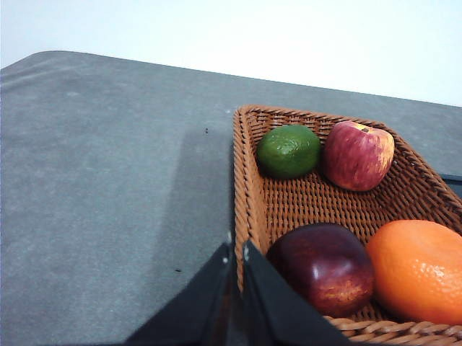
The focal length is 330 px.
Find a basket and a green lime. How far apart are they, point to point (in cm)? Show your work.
Basket: pixel (317, 205), depth: about 33.8 cm
Green lime: pixel (289, 151), depth: about 33.5 cm
Difference in the image plane: about 6.3 cm
Depth difference = 33.8 - 33.5 = 0.3 cm
Distance = sqrt(difference in the image plane^2 + depth difference^2) = sqrt(6.3^2 + 0.3^2) = 6.3 cm
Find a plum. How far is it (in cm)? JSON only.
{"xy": [325, 267], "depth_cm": 19.3}
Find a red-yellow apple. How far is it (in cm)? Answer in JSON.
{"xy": [357, 154], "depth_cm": 33.0}
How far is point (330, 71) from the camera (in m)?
0.719
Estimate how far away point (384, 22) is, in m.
0.665
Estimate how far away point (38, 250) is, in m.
0.254
